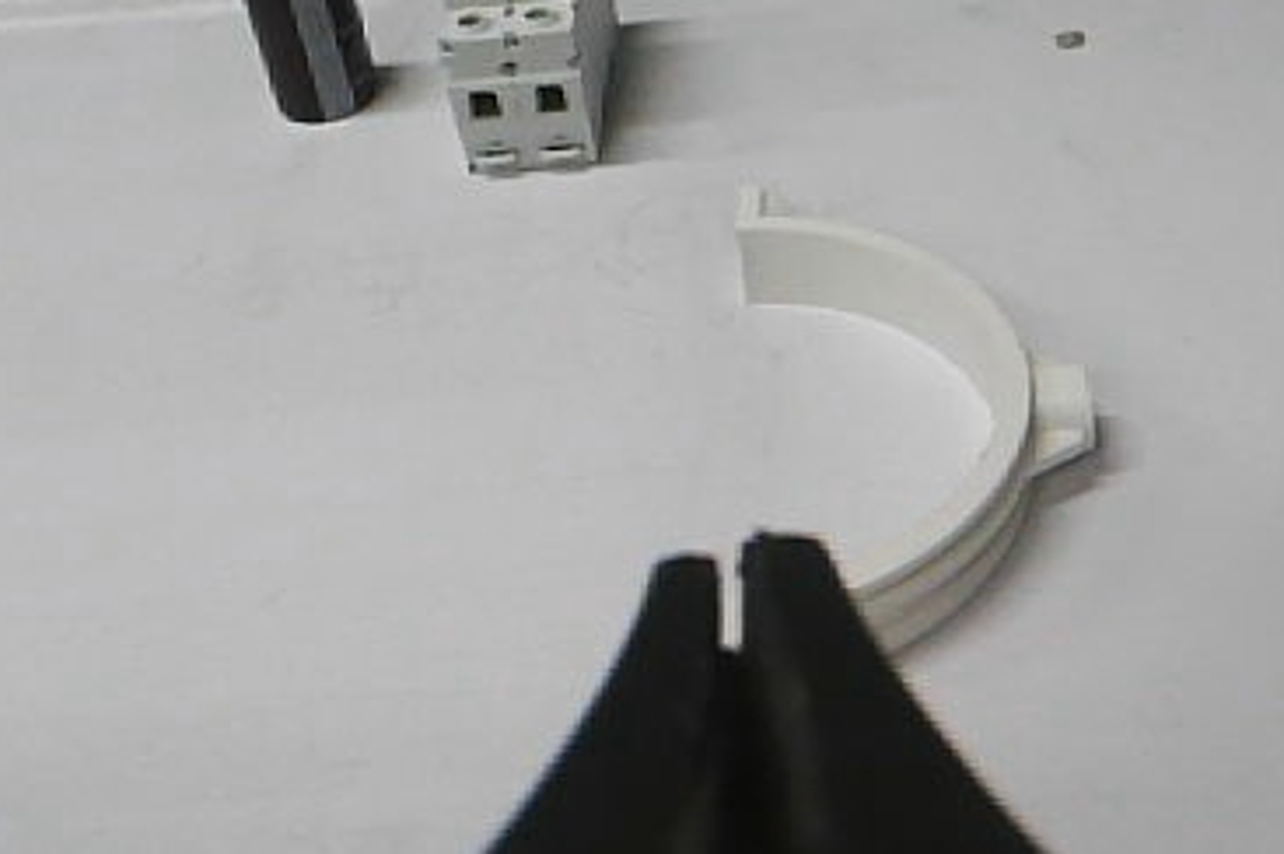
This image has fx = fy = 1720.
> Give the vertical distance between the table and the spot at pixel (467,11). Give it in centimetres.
4
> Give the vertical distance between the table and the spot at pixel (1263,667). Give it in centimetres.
0
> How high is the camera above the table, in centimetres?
24
